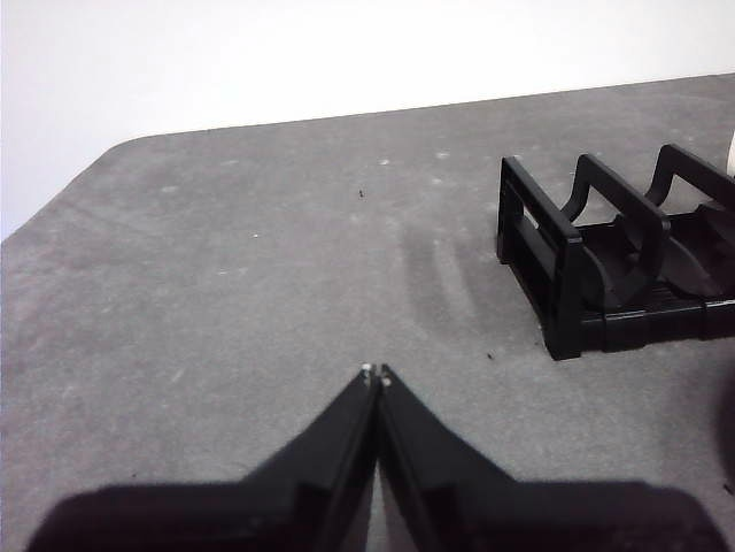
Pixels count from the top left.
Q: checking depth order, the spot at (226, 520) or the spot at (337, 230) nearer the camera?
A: The spot at (226, 520)
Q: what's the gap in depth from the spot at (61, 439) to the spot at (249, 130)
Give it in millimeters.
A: 445 mm
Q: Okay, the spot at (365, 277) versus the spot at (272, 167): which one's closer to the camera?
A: The spot at (365, 277)
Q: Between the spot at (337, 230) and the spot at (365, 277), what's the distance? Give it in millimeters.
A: 81 mm
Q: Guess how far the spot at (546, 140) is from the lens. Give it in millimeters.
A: 589 mm
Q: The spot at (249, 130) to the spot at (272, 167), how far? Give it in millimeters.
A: 164 mm
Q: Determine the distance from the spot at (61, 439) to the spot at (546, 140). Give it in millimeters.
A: 531 mm
